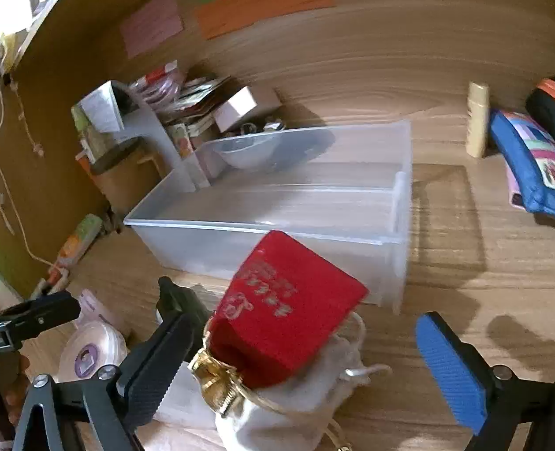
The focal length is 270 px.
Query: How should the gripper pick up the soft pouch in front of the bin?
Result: Close the fingers gently around the fabric and lift slowly, taking care not to snag the nearby cords.
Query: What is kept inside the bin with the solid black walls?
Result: The bin's walls are not black; they are translucent.
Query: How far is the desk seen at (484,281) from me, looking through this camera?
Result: It's roughly 0.167 m from the lens.
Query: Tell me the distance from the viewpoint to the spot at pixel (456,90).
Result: Roughly 0.276 m from the viewpoint.
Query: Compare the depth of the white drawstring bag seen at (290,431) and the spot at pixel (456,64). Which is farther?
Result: The spot at pixel (456,64) is the more distant one.
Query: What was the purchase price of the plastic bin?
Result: The photo cannot show its price.
